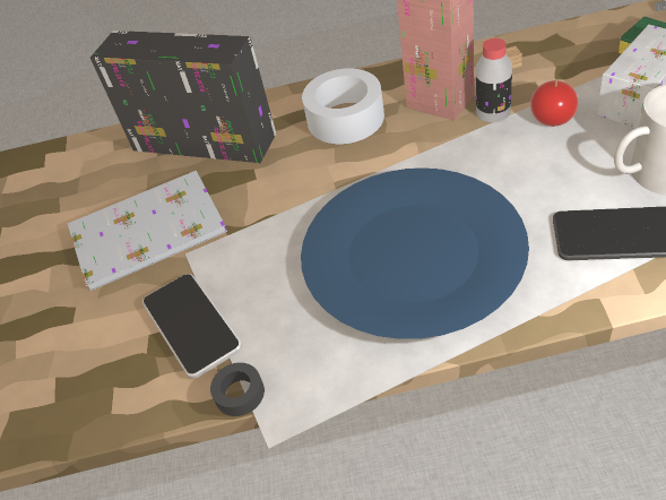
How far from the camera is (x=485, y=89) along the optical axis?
0.969 m

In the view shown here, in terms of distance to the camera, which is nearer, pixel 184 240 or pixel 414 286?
pixel 414 286

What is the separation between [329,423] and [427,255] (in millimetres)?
716

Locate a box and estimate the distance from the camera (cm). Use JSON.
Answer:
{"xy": [187, 94], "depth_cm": 96.3}

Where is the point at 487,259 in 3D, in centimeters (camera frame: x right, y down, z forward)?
(18.0, 1.1, 83.5)

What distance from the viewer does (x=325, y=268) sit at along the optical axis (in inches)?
33.78

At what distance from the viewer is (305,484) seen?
4.572 ft

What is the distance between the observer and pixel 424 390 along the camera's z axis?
1.488 meters

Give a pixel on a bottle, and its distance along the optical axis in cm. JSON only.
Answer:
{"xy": [493, 82], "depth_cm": 95.5}

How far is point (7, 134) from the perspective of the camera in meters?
2.332

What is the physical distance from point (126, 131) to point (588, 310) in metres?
0.685

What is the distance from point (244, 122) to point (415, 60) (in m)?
0.247

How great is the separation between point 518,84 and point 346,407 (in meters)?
0.572

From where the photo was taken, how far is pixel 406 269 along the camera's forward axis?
0.848 m

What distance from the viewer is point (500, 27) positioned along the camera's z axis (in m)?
2.316

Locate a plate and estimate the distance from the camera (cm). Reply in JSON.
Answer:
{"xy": [414, 253], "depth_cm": 86.2}

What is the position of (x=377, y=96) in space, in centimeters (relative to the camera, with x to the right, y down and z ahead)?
(6.1, -21.4, 100.6)

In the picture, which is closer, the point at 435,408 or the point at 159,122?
the point at 159,122

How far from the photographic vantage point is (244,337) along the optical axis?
823mm

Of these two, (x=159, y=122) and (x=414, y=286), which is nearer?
(x=414, y=286)
